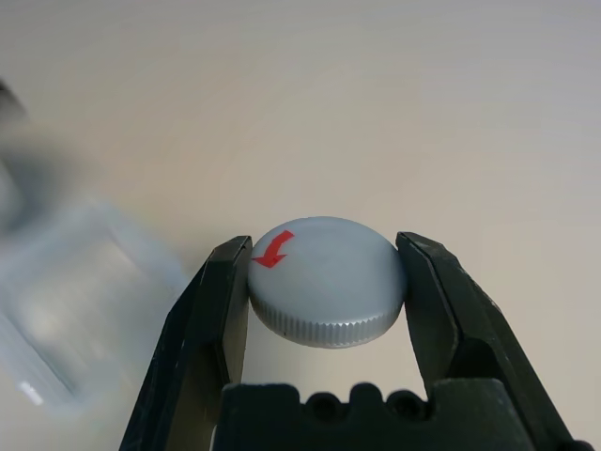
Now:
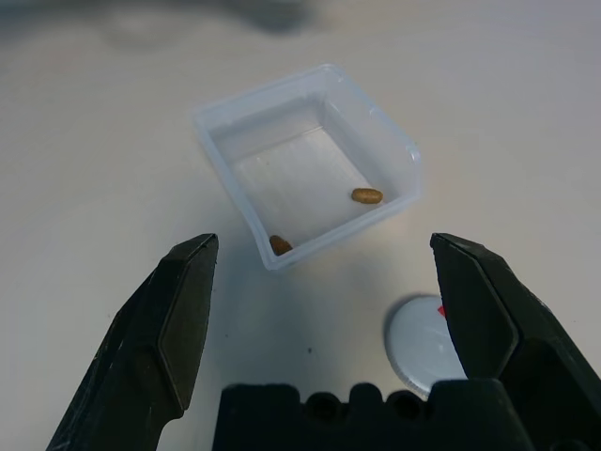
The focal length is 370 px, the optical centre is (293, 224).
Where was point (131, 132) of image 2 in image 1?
out of view
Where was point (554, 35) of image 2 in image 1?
[317, 107]
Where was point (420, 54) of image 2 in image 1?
[212, 146]
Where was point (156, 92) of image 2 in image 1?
out of view
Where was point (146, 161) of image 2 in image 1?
out of view
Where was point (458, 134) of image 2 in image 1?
[253, 217]
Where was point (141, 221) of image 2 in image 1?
out of view
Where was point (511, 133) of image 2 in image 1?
[295, 204]
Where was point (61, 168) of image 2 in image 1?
out of view
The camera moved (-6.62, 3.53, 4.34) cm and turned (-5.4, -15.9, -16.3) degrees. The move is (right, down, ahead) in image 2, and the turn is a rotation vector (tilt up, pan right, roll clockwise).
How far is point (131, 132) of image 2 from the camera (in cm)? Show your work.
In image 1: out of view, so can't triangulate
Depth ≈ 29.2 cm
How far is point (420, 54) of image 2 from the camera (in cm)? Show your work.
In image 1: (212, 146)
Lens distortion: small
With the camera's turn undone = (212, 146) rotated by (5.4, 15.9, 16.3) degrees = (344, 105)
Shift in x = 344 - 420 = -76 px
Pixels from centre = 344 - 293 = 51 px
Depth = (focal length × move right - pixels from centre × move ahead) / shift = (370 × (-6.62) - 51 × 4.34) / (-76) = (-2449.4 - 221.34) / (-76) = -2670.74 / (-76) = 35.1 cm
